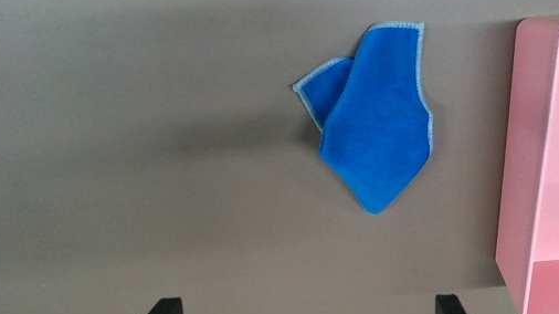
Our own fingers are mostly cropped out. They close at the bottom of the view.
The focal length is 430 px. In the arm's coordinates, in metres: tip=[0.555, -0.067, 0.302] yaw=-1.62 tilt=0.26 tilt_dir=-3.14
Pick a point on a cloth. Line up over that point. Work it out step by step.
Cloth: at (372, 117)
Going straight down, the gripper lands at: (320, 97)
Gap right in the image ≈ 0.051 m
Gap up in the image ≈ -0.016 m
Image right, in the arm's axes = (cos(yaw), sin(yaw)) = (cos(-1.62), sin(-1.62)) = (-0.049, -0.999)
Image up, in the arm's axes = (-sin(yaw), cos(yaw)) = (0.999, -0.049)
Move = gap right × image right + gap up × image up = 0.051 × (-0.049, -0.999) + (-0.016) × (0.999, -0.049) = (-0.018, -0.050) m
Goal = tip + move = (0.555, -0.067) + (-0.018, -0.050) = (0.537, -0.117) m
Length of the move = √((-0.018)² + (-0.050)²) = 0.053 m
Already lined up (within 0.02 m)? 0.053 ≥ 0.02, so no
